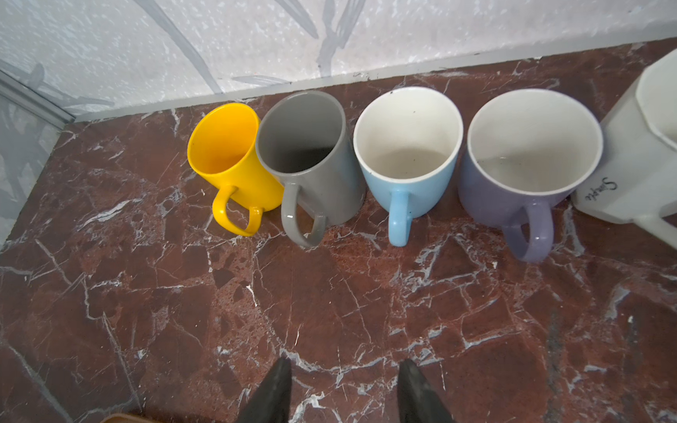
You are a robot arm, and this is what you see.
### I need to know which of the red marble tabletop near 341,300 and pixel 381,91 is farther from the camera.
pixel 381,91

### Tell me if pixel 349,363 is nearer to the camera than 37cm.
yes

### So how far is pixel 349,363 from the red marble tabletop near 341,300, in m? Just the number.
0.056

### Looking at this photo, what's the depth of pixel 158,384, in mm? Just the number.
292

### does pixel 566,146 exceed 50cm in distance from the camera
no

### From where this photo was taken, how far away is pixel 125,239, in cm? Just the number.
38.7

